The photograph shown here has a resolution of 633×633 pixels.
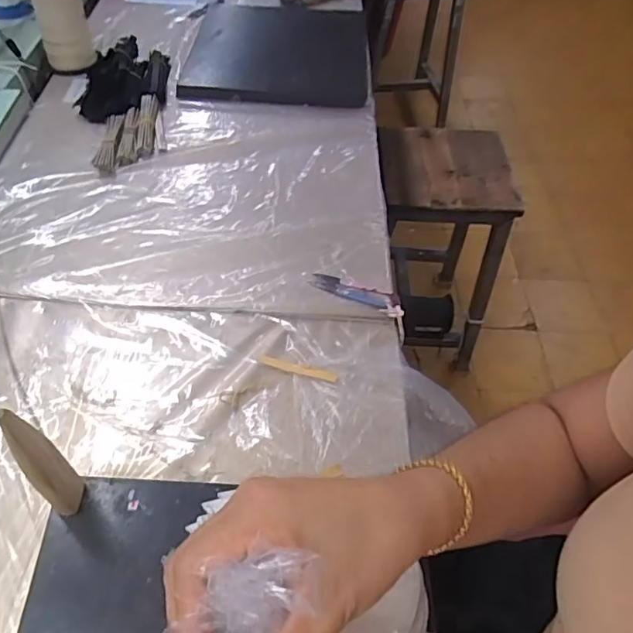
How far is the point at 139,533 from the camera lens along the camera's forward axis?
0.406 m

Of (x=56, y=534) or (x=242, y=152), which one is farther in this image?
(x=242, y=152)

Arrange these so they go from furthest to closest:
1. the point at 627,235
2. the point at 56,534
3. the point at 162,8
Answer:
the point at 627,235
the point at 162,8
the point at 56,534

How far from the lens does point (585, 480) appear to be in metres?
0.366

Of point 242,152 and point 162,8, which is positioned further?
point 162,8

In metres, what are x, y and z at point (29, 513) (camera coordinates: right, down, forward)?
(-0.241, 0.165, 0.422)

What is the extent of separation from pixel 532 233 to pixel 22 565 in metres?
1.710

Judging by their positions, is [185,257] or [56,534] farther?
[185,257]

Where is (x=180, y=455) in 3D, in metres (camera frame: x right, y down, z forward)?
(-0.122, 0.124, 0.464)

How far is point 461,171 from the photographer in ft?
3.658

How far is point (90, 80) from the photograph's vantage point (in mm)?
766

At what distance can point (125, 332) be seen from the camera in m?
0.543

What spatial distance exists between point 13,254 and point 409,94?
176.1 cm

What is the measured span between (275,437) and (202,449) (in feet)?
0.222

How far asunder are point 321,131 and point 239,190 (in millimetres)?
185

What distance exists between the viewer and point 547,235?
1781mm

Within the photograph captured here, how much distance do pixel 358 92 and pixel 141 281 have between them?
48.7cm

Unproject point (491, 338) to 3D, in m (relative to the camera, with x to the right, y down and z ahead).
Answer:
(0.464, 0.060, 1.484)

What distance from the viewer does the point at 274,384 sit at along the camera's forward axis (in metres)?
0.528

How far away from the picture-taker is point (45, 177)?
2.182ft

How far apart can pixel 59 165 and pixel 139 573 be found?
0.553 m

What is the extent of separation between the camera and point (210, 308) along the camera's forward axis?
571mm

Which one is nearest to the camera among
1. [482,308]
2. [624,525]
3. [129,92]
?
[624,525]
